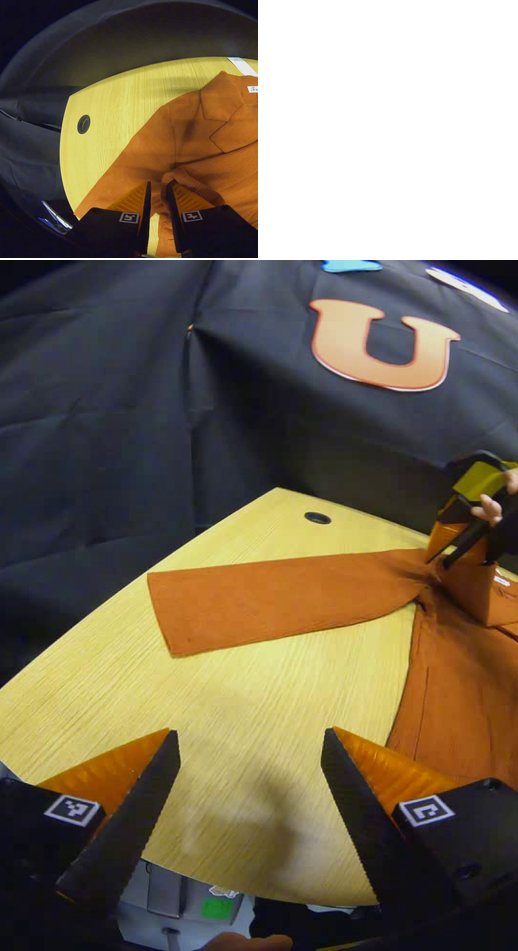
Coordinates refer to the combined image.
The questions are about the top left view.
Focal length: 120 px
Q1. How far is the white tag located at x=242, y=66 from where the picture was taken in mm? A rough figure will do. Return JSON.
A1. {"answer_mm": 126}

Q2. I want to know how far point x=222, y=117 is from the camera. Use mm. A rough figure will do. Return JSON.
A2. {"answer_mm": 132}

Q3. Give me the depth of point x=113, y=157. Use mm. A rough figure will do. Return JSON.
A3. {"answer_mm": 225}

Q4. Report the depth value at point x=134, y=184. Use mm. A rough figure will do. Return JSON.
A4. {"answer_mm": 183}

Q5. Point x=111, y=169 closer than point x=78, y=82? Return JSON.
A5. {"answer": true}

Q6. How far is the white tag located at x=242, y=66 from point x=126, y=67 in mm? A rough figure will do. Return JSON.
A6. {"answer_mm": 291}

Q7. I want to know how far point x=126, y=67 is from the camera. Use mm. A rough figure will do. Return JSON.
A7. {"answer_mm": 253}

